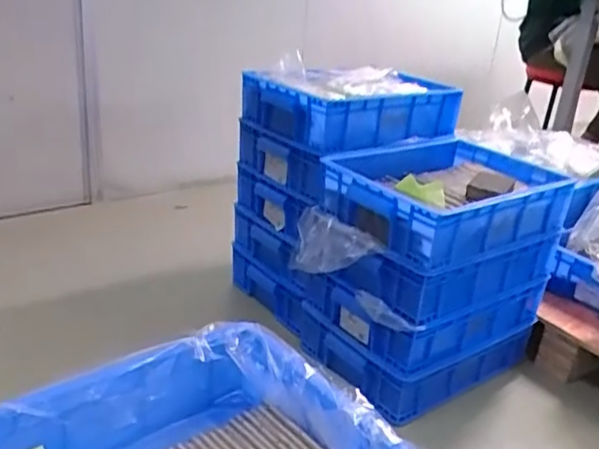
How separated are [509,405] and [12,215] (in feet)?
4.852

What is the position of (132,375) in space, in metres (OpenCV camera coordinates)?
(-0.188, 0.170, 0.694)

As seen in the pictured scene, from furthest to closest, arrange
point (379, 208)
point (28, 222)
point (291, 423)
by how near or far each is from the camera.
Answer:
point (28, 222) → point (379, 208) → point (291, 423)

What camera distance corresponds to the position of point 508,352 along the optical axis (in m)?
1.286

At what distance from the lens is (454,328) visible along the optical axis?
109.7 cm

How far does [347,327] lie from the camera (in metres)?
1.178

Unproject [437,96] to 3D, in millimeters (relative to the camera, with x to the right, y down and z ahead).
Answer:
(294, -271, 1306)

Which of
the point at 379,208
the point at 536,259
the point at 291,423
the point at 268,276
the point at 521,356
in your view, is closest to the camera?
the point at 291,423

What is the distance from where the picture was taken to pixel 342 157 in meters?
1.189

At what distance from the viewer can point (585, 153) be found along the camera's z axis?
58.19 inches

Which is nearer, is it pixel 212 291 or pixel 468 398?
pixel 468 398

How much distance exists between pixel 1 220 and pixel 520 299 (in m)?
1.479

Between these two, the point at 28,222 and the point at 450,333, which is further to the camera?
the point at 28,222

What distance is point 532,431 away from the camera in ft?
3.673

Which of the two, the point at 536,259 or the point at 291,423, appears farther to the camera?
the point at 536,259

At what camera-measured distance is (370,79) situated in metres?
1.350

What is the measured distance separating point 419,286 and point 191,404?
0.435 meters

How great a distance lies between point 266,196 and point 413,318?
46.8 cm

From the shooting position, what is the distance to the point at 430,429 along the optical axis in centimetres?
110.8

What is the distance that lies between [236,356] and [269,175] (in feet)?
2.082

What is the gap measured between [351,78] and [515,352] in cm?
68.7

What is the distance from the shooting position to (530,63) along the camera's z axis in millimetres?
2296

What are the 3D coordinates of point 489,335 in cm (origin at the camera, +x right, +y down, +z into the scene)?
(36.5, 21.4, 118.4)
